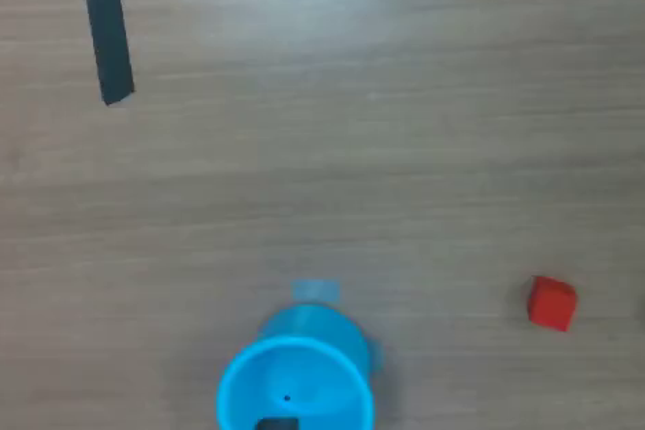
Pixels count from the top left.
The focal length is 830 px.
Is the width of the red cube at x=553, y=296 under 5 centimetres?
Answer: Yes.
Direction check: does moving the red cube at x=553, y=296 to the light blue cup mean going left or right in the image?
Answer: Left.
In the image, to move the red cube at x=553, y=296 to the light blue cup, is the direction down or up?
Answer: Down.
